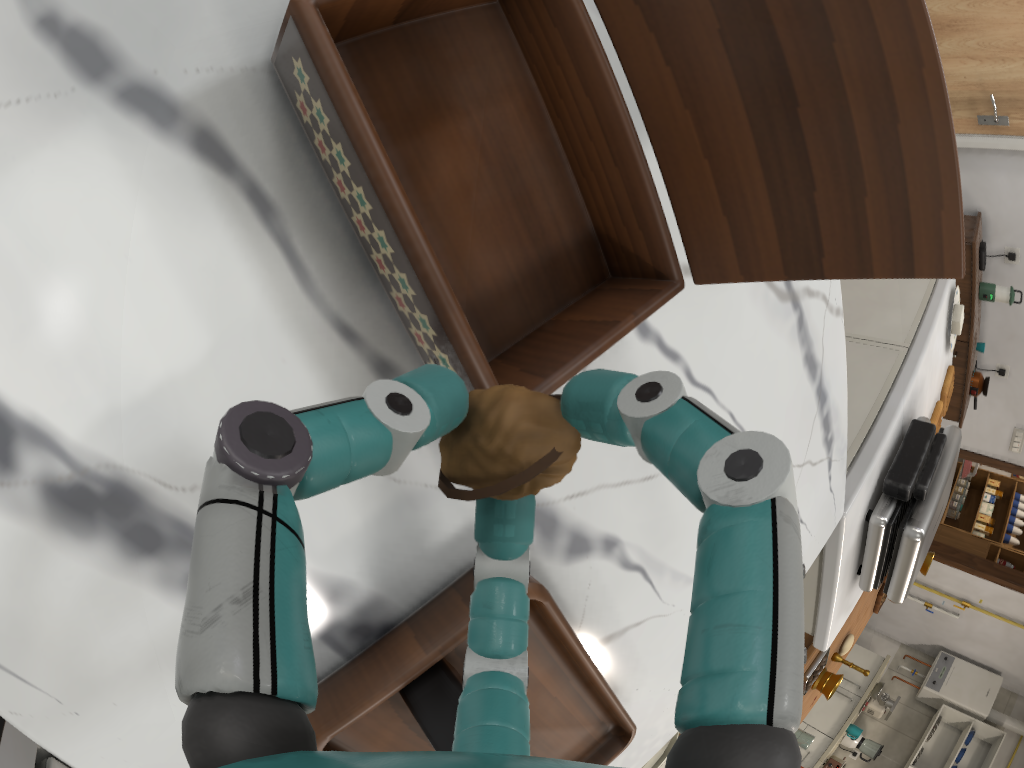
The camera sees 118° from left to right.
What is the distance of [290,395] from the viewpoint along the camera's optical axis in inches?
6.97

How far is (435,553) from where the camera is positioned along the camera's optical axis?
0.23m

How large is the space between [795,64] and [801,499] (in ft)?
1.53

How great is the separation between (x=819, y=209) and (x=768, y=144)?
0.101 feet

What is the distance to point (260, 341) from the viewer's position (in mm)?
167

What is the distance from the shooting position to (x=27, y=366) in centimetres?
11.7

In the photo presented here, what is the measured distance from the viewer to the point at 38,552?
0.12 meters

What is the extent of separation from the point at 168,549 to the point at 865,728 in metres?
4.99

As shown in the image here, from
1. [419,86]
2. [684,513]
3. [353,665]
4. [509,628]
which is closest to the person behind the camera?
[509,628]

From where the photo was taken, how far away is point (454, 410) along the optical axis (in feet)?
0.34

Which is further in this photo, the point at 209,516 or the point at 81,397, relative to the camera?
the point at 81,397

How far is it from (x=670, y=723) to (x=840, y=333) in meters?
0.46

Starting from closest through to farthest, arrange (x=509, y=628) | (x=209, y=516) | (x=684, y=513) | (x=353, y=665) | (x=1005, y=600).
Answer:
(x=209, y=516)
(x=509, y=628)
(x=353, y=665)
(x=684, y=513)
(x=1005, y=600)

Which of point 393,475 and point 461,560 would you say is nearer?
point 393,475

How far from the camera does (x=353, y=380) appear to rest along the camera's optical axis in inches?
7.48

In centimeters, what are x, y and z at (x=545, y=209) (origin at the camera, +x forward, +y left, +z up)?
(21.3, -1.5, 7.8)

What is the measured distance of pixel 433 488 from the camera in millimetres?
219

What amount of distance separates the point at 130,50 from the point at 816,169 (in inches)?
9.98

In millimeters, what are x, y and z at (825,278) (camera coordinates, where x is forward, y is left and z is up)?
(168, -125, 42)

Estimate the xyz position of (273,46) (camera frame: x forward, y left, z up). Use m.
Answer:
(0.142, 0.090, 0.127)

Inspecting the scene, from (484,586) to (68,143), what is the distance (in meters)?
0.20

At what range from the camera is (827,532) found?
1.832ft

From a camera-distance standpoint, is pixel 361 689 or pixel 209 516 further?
pixel 361 689
